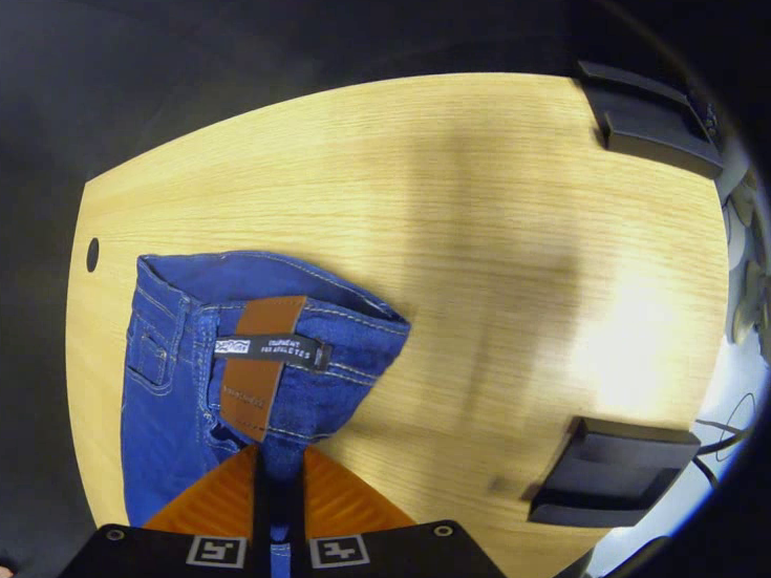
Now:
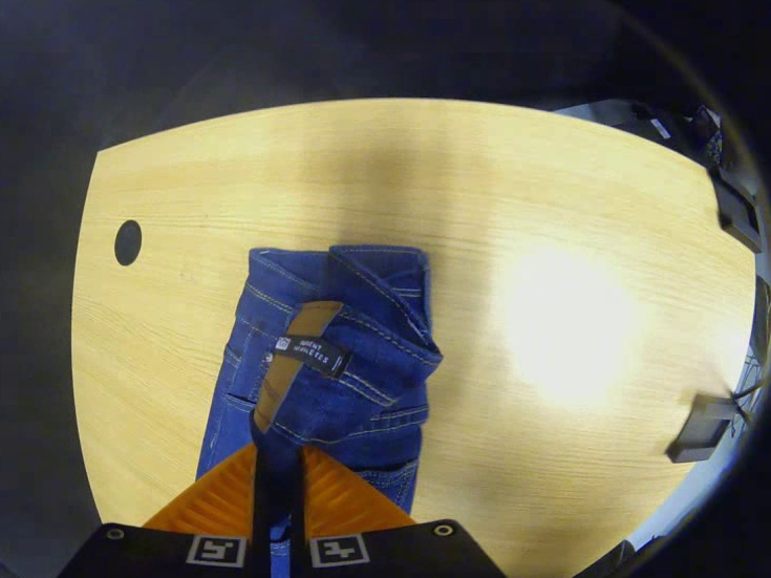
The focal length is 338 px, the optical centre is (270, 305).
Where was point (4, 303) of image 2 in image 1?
[12, 303]
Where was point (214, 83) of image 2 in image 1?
[177, 116]
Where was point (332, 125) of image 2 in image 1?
[185, 155]
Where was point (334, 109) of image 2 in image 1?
[188, 142]
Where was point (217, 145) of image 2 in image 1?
[134, 179]
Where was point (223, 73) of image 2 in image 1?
[183, 107]
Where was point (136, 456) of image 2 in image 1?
[96, 427]
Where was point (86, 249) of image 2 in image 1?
[73, 261]
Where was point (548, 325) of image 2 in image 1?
hidden
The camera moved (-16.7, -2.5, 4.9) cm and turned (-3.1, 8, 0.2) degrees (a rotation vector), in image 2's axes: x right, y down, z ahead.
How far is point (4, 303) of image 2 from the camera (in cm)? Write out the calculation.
Match in image 1: (12, 303)
Lens distortion: too large to triangulate
Estimated depth ≈ 38.9 cm
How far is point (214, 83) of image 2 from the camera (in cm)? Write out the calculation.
Match in image 1: (177, 116)
Lens distortion: too large to triangulate
Estimated depth ≈ 45.9 cm
